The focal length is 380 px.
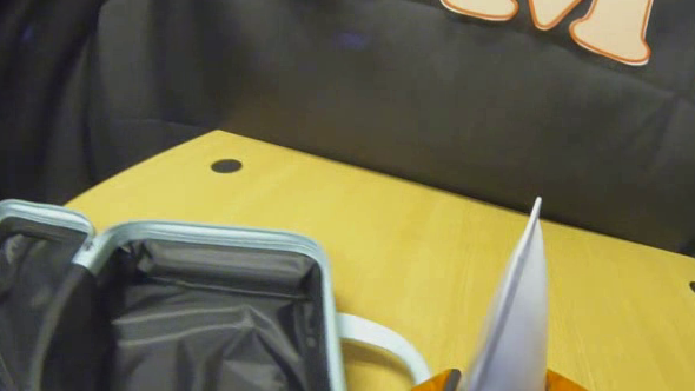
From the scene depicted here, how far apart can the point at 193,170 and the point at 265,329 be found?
15.57 inches

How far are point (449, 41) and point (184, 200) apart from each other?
46.2 centimetres

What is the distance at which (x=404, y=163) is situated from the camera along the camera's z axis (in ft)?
2.070

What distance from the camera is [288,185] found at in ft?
1.959

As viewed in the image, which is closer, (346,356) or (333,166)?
(346,356)

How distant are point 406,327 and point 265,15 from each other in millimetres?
605

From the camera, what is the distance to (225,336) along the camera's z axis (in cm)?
29.9

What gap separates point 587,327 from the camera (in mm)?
336

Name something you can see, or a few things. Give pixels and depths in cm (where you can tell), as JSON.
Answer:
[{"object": "bench", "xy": [411, 247], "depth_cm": 47.2}, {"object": "white tube", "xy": [505, 353]}, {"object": "suitcase", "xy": [211, 342], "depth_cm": 28.9}]

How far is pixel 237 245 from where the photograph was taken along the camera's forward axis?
0.337 metres

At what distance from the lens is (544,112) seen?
1.640 ft

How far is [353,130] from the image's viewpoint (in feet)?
2.098

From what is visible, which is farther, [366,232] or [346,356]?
[366,232]

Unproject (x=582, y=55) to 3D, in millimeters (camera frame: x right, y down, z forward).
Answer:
(321, -247, 441)

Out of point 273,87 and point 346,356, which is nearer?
point 346,356

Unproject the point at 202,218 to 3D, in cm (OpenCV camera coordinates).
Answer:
(-20.1, 3.0, 48.3)

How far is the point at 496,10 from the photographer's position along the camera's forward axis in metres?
0.461

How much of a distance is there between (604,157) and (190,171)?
26.91 inches
